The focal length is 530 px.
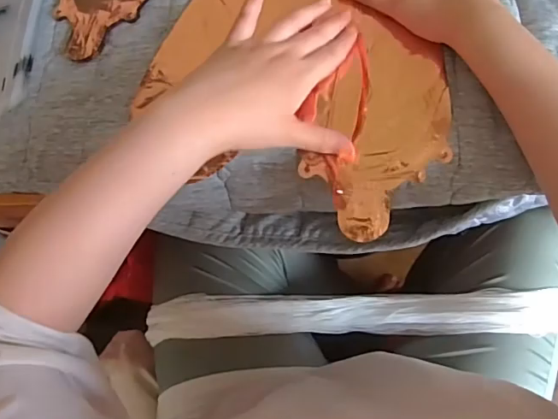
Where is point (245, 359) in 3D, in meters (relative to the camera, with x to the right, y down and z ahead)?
(-0.041, 0.181, 0.613)

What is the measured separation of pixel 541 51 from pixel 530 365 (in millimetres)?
357

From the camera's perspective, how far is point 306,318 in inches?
24.26

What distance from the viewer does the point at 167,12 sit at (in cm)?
46.9

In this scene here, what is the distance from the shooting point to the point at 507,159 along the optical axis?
1.298 ft

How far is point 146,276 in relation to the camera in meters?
0.67

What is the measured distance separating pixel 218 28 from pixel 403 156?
201mm

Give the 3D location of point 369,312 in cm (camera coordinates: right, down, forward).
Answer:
(10.9, 12.4, 61.8)

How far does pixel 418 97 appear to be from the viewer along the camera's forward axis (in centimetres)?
41.4

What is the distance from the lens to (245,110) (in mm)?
375

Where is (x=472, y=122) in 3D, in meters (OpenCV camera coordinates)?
(0.157, -0.071, 0.403)

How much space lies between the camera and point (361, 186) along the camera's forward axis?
40.7cm

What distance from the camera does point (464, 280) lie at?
0.61 metres

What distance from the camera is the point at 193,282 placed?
2.207ft

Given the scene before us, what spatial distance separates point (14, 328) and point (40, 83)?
10.33 inches
